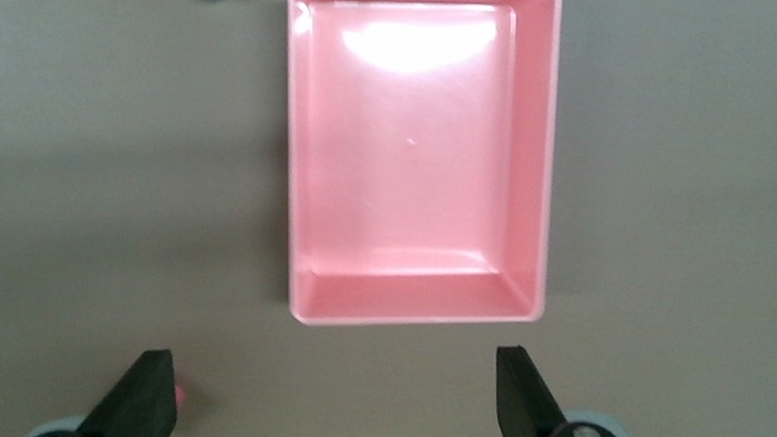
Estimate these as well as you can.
From the lens, the bin at pixel (539, 139) is about 534 mm away.
From the hand's current position, the bin at pixel (539, 139) is to the right.
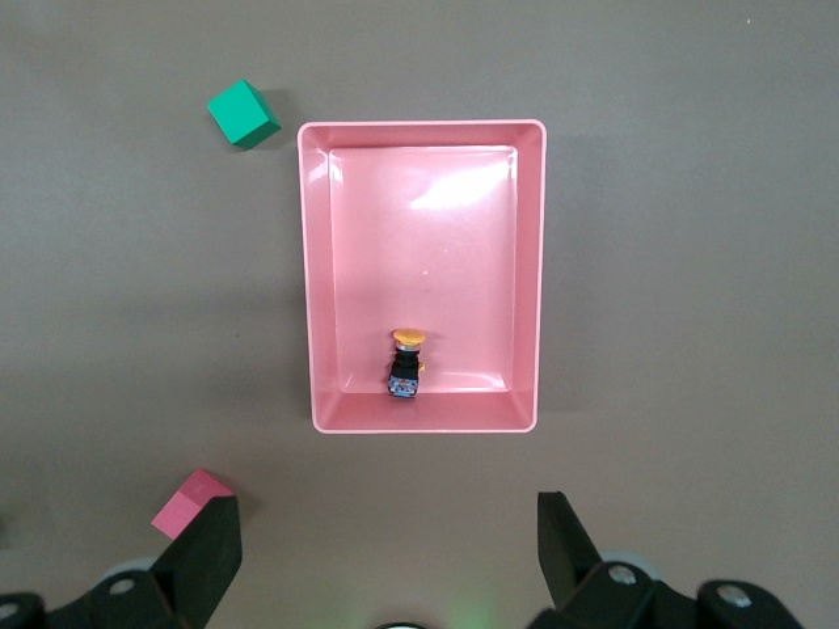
From the lens, the tray at pixel (421, 127) is about 500 mm away.
From the hand's current position, the tray at pixel (421, 127) is to the right.
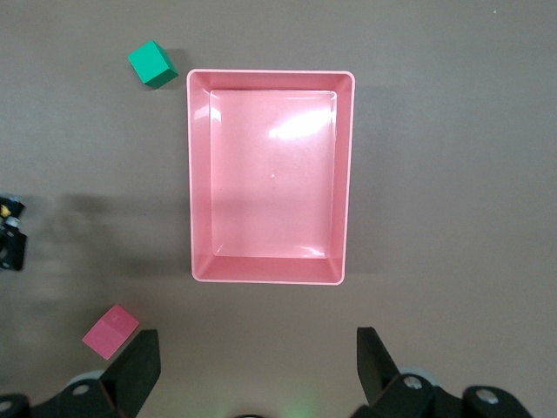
From the lens, the bin at pixel (199, 174) is about 545 mm away.
From the hand's current position, the bin at pixel (199, 174) is to the left.
